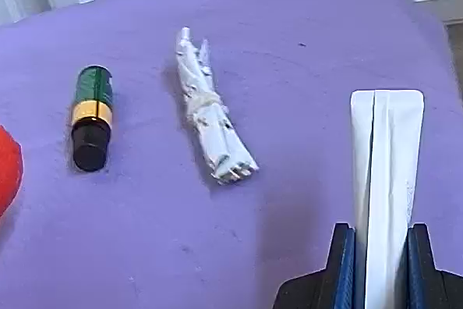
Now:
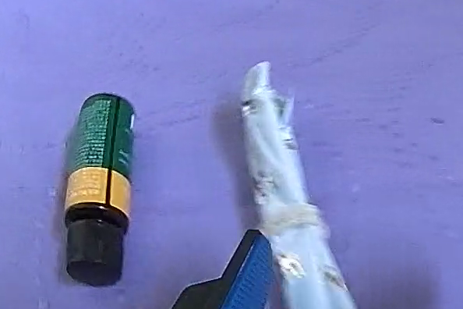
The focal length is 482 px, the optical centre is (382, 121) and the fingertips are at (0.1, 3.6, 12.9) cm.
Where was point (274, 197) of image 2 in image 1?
[193, 94]
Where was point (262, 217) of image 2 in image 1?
[188, 108]
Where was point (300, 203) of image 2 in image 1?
[208, 92]
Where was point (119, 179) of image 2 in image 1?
[104, 106]
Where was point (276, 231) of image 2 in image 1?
[194, 110]
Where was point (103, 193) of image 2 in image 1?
[93, 113]
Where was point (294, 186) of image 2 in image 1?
[205, 87]
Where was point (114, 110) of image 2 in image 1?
[97, 74]
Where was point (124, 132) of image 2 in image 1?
[106, 85]
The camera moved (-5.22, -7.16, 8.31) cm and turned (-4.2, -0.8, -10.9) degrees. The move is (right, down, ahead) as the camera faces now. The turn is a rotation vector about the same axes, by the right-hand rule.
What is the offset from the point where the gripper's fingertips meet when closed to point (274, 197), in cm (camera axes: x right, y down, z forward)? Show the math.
In image 1: (193, 94)
Lens distortion: large, but it mostly cancels out here
Without the rotation = (193, 94) rotated by (4.2, 0.8, 10.9) degrees = (211, 24)
Disparity in y = 24 − 197 = -173 px
Pixels from centre = 24 − 121 = -97 px
Depth = (focal length × move down − pixels from centre × move ahead) / disparity = (482 × (-7.16) − (-97) × 8.31) / (-173) = (-3451.12 − (-806.07)) / (-173) = -2645.05 / (-173) = 15.3 cm
Right of the camera = (x − centre x) × depth / focal length = (274 − 382) × 15.3 / 482 = -3.4 cm
Down from the camera = (y − centre y) × depth / focal length = (197 − 121) × 15.3 / 482 = 2.4 cm
Offset = (right, down, depth) − fingertips = (-3.4, 2.4, 15.3) − (0.1, 3.6, 12.9) = (-3.5, -1.2, 2.4) cm
Is that point where the fingertips would close? no
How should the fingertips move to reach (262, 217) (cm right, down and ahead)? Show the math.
In image 1: (188, 108)
Lens distortion: large, but it mostly cancels out here
Without the rotation = (188, 108) rotated by (4.2, 0.8, 10.9) degrees = (204, 37)
Disparity in y = 37 − 217 = -180 px
Pixels from centre = 37 − 121 = -84 px
Depth = (focal length × move down − pixels from centre × move ahead) / disparity = (482 × (-7.16) − (-84) × 8.31) / (-180) = (-3451.12 − (-698.04)) / (-180) = -2753.08 / (-180) = 15.3 cm
Right of the camera ≈ -3.9 cm
Down from the camera ≈ 3.2 cm
Offset = (right, down, depth) − fingertips = (-3.9, 3.2, 15.3) − (0.1, 3.6, 12.9) = (-4.0, -0.4, 2.4) cm
Is that point where the fingertips would close? no
